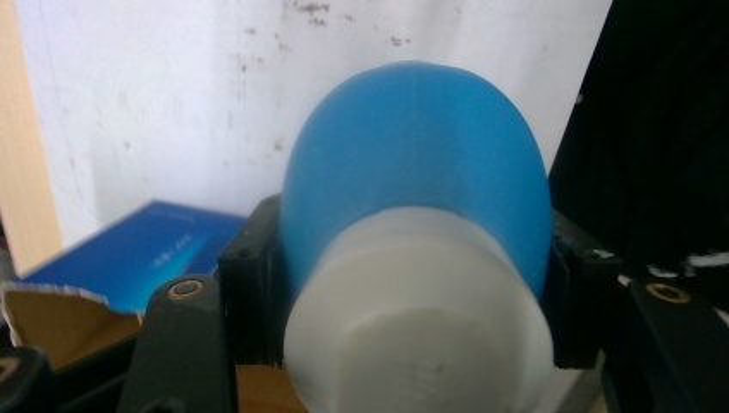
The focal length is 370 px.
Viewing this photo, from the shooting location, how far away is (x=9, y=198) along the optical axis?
0.423 m

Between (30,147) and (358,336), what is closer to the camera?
(358,336)

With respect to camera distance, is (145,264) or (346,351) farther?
(145,264)

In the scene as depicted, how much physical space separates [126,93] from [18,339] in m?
0.221

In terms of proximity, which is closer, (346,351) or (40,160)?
(346,351)

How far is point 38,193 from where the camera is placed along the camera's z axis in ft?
1.351

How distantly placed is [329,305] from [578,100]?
0.505 metres

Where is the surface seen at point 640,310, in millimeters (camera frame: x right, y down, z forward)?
(49, 19, 66)

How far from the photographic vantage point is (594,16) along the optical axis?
0.979ft

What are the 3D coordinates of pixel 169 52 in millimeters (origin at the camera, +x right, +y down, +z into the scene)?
(-176, -139, 334)

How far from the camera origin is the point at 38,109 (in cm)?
36.5

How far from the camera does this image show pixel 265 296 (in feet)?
0.260

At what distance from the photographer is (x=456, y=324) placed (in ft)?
0.181

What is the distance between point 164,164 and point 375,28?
0.247m

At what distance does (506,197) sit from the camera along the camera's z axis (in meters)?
0.078

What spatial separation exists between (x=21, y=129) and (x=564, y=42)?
0.527 meters

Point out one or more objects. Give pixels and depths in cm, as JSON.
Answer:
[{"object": "blue shoulder", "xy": [422, 172], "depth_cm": 7.6}, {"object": "white cap", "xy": [422, 329], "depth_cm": 5.6}]

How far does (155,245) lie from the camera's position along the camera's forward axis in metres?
0.316
